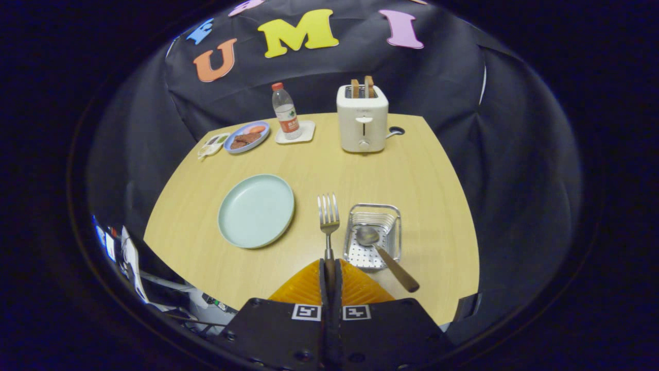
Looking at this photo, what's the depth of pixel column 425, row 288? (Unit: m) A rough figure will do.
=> 0.21 m
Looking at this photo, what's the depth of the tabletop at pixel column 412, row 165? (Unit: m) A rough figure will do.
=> 0.40 m
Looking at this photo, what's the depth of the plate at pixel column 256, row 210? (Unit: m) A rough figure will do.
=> 0.36 m
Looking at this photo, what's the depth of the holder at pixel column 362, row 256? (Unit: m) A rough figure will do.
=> 0.26 m
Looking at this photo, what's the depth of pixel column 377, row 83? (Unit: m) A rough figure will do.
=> 0.57 m
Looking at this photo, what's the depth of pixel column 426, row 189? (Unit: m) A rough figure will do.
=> 0.35 m
